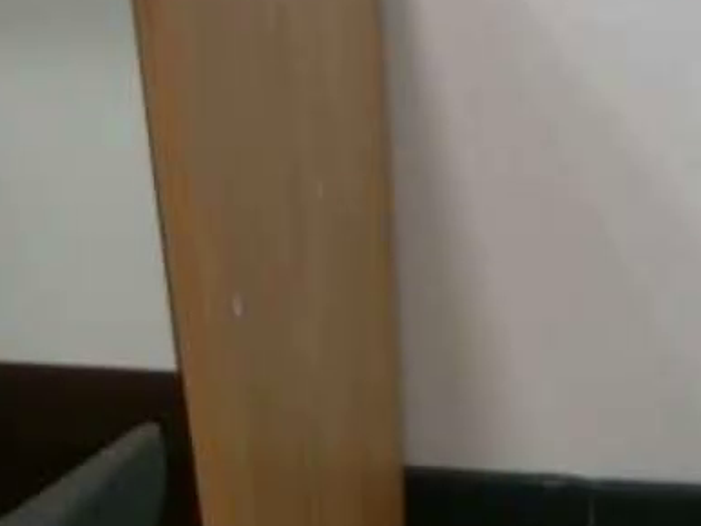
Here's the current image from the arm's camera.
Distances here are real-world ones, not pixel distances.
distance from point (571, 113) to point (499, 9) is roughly 3.0 inches
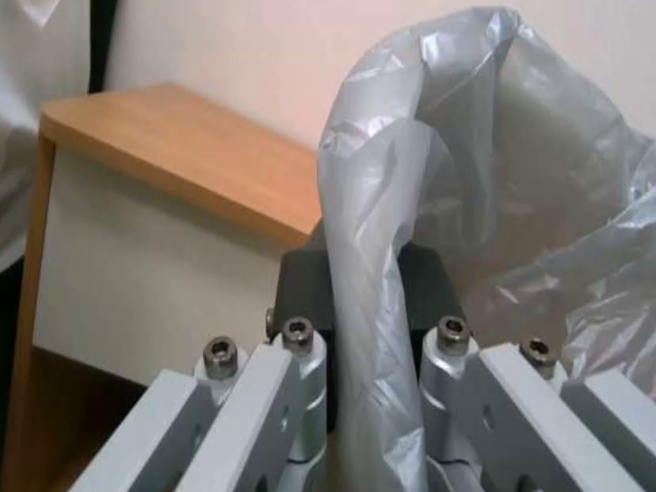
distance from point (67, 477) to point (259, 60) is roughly 20.0 inches
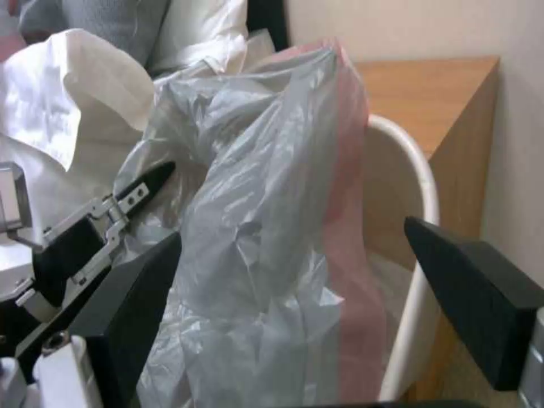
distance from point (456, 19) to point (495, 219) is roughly 12.5 inches
